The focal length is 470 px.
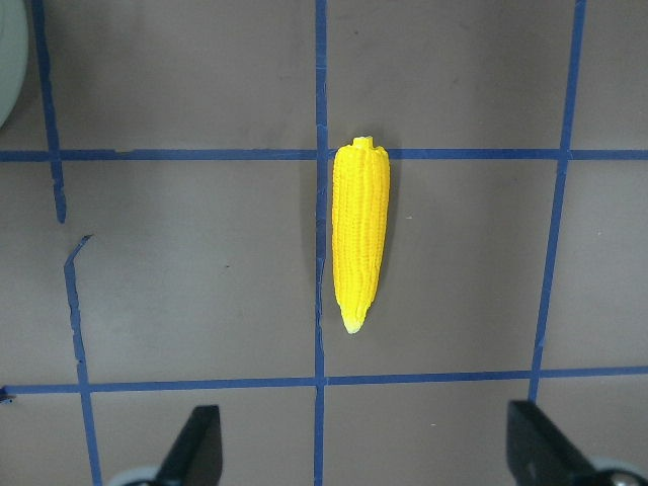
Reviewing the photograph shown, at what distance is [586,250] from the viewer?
0.48 metres

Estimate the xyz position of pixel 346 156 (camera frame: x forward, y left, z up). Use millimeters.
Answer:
(405, -18, 76)

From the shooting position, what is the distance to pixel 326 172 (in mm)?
445

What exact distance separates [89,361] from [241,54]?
33.8 centimetres

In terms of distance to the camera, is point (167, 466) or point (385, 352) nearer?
point (167, 466)

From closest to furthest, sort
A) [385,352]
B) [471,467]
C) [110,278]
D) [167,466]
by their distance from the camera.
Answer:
1. [167,466]
2. [110,278]
3. [385,352]
4. [471,467]

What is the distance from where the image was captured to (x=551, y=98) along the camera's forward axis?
44.1 cm

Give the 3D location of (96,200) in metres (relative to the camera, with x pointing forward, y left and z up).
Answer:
(0.437, 0.213, 0.041)

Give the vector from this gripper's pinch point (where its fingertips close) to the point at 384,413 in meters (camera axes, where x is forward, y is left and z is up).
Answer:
(0.356, -0.053, -0.128)

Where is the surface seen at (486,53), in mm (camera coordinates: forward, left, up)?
(427, -147, 174)

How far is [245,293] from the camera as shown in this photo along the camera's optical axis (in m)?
0.47

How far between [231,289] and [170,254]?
6.7 cm

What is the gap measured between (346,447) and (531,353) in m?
0.23

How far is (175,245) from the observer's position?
453mm

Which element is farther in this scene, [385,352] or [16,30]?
[385,352]

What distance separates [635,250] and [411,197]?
247 millimetres

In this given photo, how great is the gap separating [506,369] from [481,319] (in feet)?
0.22

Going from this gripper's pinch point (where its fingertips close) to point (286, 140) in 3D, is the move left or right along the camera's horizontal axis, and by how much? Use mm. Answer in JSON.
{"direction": "left", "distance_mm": 49}

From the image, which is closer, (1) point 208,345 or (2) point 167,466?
(2) point 167,466

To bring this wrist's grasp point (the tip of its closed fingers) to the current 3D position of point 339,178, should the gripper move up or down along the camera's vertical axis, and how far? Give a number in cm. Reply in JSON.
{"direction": "up", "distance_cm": 11.5}

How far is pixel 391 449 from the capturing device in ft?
1.74

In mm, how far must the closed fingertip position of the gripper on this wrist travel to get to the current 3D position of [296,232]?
308

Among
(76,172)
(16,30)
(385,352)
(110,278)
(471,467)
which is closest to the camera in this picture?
(16,30)

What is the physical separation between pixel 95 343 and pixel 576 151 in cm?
51.3

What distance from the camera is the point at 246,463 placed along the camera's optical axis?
521 mm

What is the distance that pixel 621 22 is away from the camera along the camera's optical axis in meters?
0.43

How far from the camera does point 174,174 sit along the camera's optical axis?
1.430 feet
